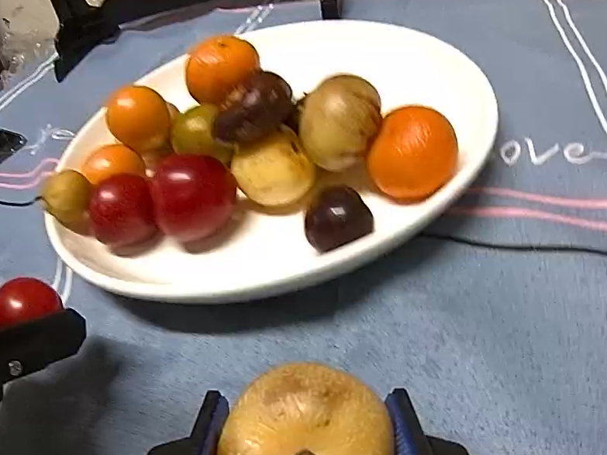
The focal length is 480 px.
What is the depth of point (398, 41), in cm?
28.3
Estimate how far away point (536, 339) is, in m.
0.160
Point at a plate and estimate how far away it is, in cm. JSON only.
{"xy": [262, 257], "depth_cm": 21.3}
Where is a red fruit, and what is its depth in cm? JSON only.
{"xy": [193, 187], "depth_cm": 20.2}
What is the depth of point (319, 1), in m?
0.465
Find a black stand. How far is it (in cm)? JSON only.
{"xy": [85, 26], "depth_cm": 50.8}
